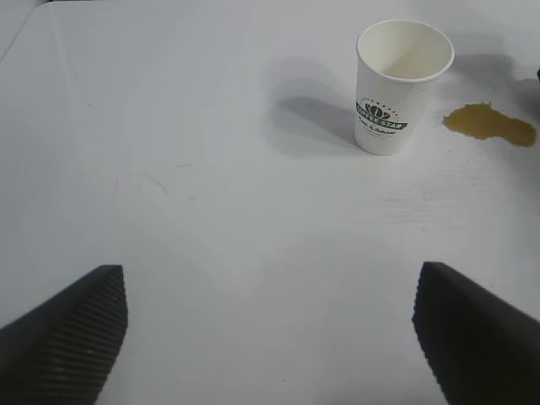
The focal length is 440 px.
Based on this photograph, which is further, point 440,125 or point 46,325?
point 440,125

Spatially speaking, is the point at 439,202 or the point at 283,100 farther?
the point at 283,100

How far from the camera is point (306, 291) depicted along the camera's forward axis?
1.293 feet

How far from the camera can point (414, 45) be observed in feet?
1.43

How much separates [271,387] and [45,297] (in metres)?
0.22

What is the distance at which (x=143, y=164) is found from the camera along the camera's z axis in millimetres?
482

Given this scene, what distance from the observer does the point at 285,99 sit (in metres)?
0.54

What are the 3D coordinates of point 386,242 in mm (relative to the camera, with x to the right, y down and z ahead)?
(108, 50, 421)

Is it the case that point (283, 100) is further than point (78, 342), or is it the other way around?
point (283, 100)

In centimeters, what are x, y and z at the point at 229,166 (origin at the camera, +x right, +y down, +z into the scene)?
(-5.1, -2.7, 47.8)

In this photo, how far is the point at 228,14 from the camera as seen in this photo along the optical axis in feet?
2.09

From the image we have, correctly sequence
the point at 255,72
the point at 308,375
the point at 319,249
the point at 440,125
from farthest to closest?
1. the point at 255,72
2. the point at 440,125
3. the point at 319,249
4. the point at 308,375

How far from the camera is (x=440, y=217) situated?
1.428 feet

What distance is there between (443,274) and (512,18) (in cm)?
64.0

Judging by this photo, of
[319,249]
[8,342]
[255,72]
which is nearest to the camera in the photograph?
[8,342]

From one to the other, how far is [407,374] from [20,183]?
42.6 cm

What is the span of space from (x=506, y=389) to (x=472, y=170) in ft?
1.40

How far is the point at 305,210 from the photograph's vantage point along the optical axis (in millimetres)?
444

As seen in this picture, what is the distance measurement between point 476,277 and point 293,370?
0.19 metres

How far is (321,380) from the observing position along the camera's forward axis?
1.154 feet

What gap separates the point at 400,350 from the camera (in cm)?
36.3

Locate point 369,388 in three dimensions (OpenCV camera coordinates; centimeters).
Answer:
(7.5, 15.7, 34.7)

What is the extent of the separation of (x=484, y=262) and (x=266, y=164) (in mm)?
237
